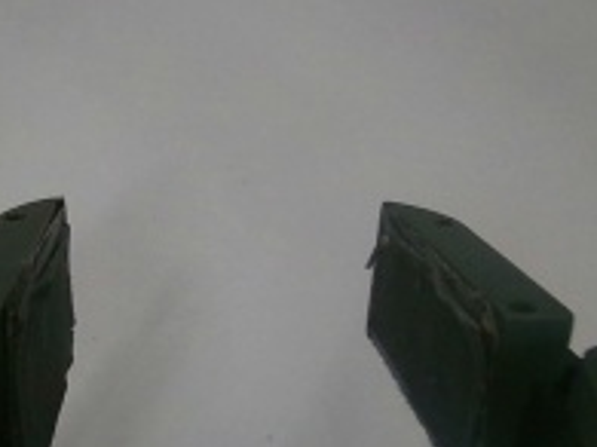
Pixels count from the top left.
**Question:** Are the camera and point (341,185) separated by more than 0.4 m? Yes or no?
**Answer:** no

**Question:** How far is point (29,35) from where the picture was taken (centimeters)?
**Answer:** 18.2

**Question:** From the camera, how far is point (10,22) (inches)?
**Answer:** 7.1

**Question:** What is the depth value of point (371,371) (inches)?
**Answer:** 6.9

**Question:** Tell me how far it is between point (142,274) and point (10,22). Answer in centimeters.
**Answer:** 8.3

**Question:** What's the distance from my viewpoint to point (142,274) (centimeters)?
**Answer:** 16.4

